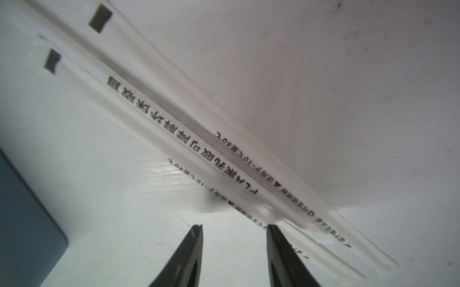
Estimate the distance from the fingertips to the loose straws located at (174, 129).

6.6cm

